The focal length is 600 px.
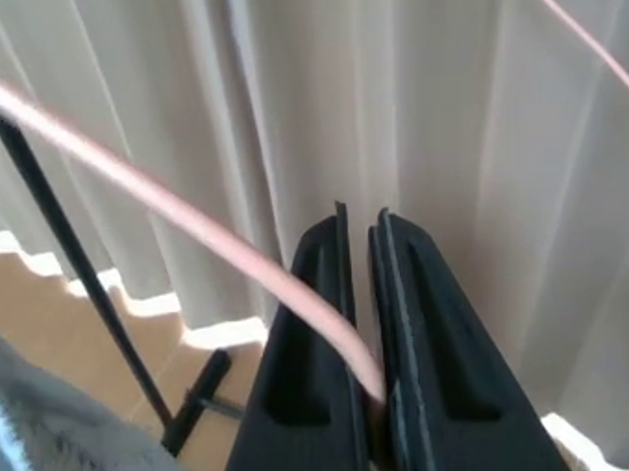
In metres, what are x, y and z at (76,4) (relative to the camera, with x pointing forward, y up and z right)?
(0.721, 0.272, -0.280)

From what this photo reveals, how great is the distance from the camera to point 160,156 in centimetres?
89.8

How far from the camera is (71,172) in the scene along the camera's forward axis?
3.361 feet

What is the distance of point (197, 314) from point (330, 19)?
29.47 inches

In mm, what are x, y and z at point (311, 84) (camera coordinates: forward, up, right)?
(706, 174, -3)

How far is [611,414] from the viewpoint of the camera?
945 millimetres

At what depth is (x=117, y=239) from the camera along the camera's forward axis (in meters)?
1.138

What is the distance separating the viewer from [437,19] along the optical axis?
598 millimetres

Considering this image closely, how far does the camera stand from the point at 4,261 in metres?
1.534

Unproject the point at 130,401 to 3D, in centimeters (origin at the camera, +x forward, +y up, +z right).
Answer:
(125.4, -35.1, -38.6)

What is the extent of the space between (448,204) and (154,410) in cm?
72.6

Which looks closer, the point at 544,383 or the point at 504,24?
the point at 504,24

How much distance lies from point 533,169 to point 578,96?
0.104 meters

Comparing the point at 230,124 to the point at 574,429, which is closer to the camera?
the point at 230,124

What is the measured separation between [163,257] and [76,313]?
0.439 meters

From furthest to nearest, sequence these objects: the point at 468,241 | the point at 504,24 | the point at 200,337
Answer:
the point at 200,337 → the point at 468,241 → the point at 504,24

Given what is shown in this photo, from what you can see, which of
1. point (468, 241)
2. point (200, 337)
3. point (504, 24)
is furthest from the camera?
point (200, 337)

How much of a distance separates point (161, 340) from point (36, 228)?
36.2 cm

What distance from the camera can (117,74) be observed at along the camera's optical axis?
796 mm

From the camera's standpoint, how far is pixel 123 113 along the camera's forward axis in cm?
84.4

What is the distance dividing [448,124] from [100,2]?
1.410ft

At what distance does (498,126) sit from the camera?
0.670m
